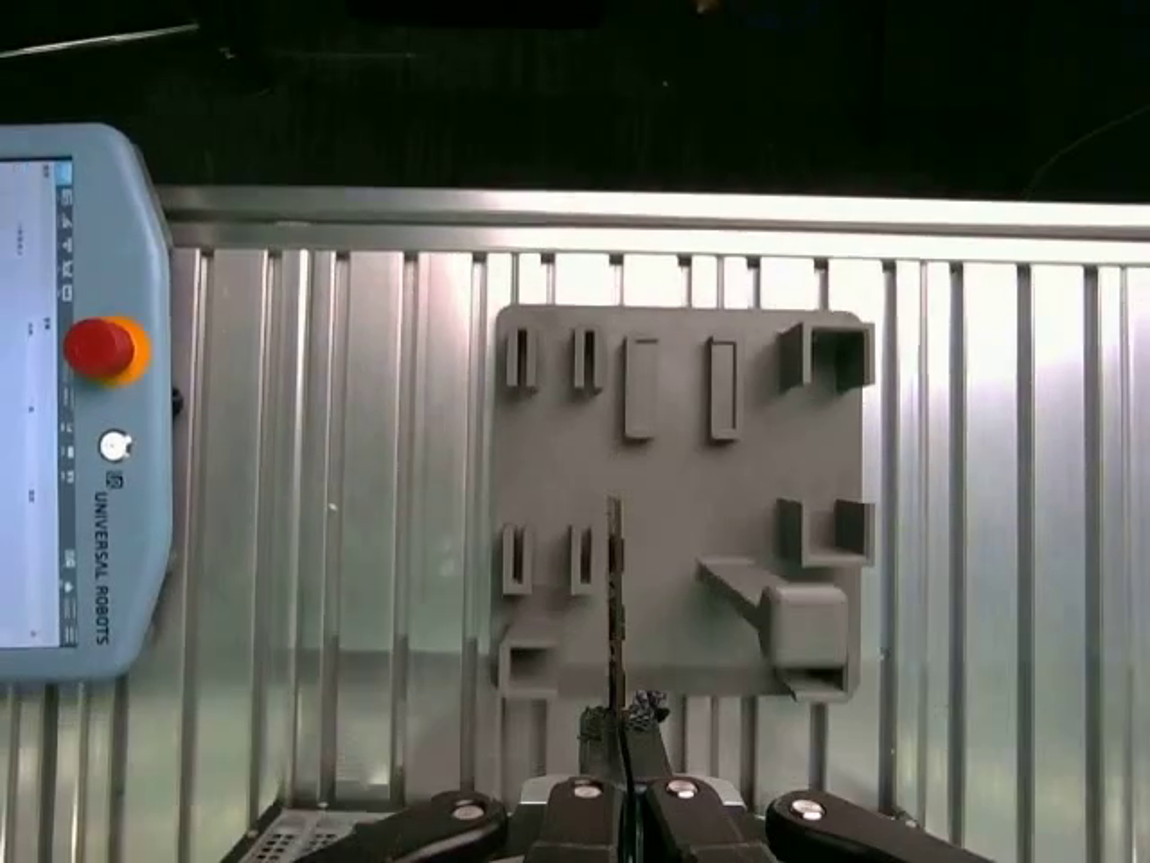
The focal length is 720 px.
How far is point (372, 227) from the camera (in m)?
0.41
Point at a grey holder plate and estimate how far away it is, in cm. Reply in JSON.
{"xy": [712, 418], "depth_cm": 39.0}
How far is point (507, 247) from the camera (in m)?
0.41
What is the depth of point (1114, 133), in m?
1.23
